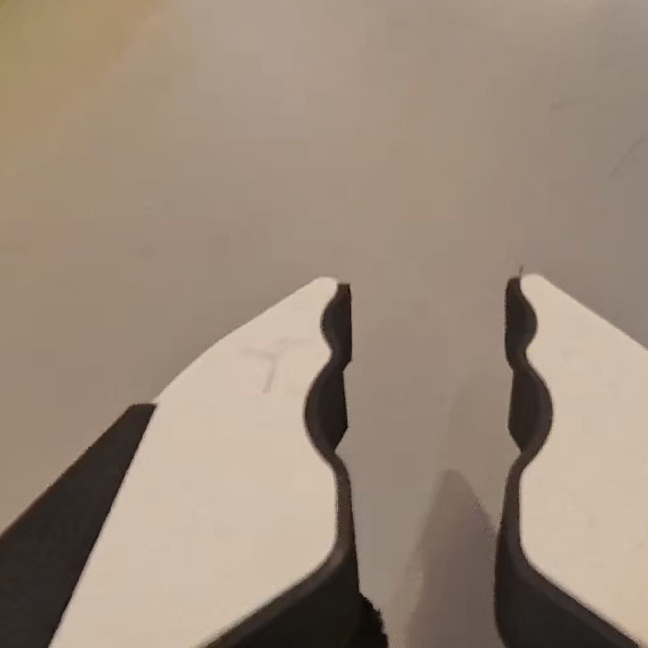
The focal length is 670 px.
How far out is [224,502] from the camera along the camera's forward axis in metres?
0.080

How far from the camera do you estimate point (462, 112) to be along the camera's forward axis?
0.268 metres

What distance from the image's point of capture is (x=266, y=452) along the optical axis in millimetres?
87

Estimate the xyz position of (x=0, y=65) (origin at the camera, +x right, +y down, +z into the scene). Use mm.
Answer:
(-153, -126, 364)

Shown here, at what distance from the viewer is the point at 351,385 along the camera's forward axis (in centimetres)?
21.0

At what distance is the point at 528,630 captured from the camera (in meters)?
0.069

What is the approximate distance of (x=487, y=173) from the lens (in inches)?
9.70

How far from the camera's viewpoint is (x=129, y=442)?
9.1cm

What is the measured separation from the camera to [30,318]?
25.9 centimetres

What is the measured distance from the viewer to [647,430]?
82 mm
